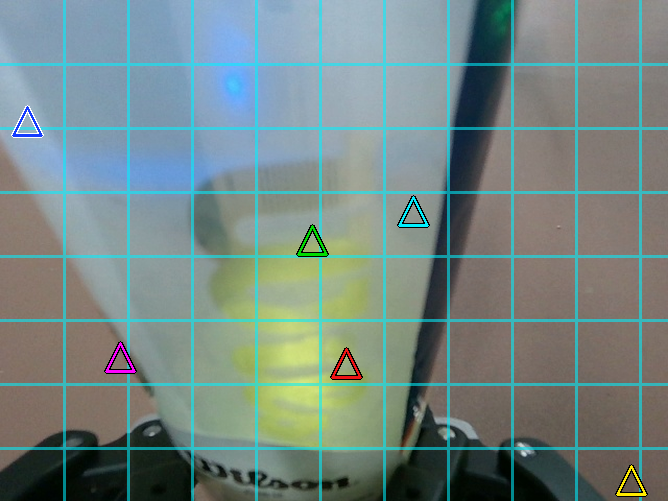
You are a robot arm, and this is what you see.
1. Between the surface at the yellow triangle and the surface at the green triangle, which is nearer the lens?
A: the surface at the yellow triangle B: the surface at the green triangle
B
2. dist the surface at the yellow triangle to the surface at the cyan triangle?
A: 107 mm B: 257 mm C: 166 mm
C
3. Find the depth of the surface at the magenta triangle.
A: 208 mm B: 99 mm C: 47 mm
A
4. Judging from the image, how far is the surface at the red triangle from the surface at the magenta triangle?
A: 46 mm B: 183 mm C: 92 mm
B
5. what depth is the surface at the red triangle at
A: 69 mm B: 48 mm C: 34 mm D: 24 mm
A
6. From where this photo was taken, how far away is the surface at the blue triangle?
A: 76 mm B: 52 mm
B
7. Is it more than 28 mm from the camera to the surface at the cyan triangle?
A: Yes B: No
A
